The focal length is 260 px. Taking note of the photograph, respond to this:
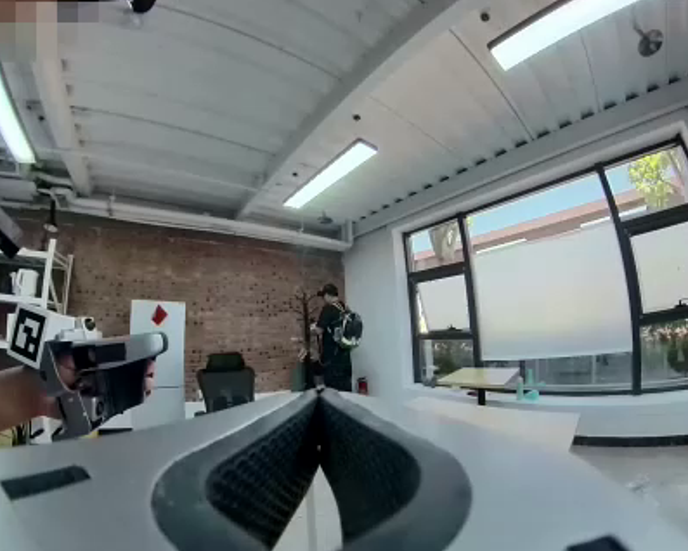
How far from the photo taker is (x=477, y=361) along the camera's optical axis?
9.732 ft

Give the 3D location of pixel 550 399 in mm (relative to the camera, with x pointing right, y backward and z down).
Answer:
(2098, -2184, 1263)

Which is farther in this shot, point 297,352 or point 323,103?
point 297,352

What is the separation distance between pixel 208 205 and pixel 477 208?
3.51 meters

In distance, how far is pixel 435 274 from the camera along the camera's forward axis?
3.51 m

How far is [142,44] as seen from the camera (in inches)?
38.79

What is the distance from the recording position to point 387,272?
3814 mm

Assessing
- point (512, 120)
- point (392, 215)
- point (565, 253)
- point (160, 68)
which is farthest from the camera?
point (392, 215)

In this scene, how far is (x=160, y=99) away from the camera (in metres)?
1.44

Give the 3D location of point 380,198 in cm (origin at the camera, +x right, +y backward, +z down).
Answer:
(50.3, -346.9, -104.6)

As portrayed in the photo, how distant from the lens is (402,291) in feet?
12.25

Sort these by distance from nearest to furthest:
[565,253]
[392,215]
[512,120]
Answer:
[512,120]
[565,253]
[392,215]

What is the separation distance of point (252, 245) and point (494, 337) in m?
3.38

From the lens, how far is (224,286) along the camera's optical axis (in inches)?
126.37

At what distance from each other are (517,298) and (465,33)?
2.65 metres

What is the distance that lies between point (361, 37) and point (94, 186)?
3.31m

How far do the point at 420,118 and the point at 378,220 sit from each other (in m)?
1.96

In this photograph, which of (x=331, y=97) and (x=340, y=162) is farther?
(x=340, y=162)

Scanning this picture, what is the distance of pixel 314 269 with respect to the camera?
163.97 inches

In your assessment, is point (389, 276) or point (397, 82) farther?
point (389, 276)

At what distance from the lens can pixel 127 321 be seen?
2.40 m

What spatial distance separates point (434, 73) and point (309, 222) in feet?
9.76

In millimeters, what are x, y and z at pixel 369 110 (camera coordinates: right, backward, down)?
(223, -1855, -1306)
